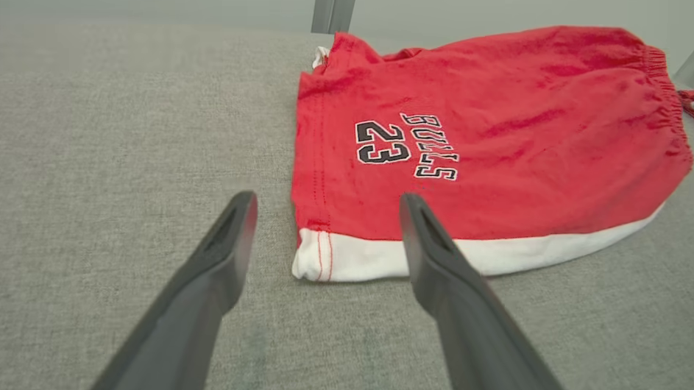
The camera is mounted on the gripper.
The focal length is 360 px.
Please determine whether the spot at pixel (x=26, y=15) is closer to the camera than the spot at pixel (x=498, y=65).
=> no
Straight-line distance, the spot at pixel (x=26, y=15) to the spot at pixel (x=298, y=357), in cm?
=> around 71.7 centimeters
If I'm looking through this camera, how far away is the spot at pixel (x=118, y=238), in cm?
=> around 15.5 centimeters
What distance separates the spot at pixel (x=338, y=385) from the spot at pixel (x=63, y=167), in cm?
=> around 17.3 centimeters
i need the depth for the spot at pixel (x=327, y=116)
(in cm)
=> around 23.5 centimeters
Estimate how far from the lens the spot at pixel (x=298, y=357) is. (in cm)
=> around 14.3 centimeters
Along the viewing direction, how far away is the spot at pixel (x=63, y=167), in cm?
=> around 17.3 centimeters
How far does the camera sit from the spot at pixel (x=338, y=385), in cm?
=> around 14.1 centimeters
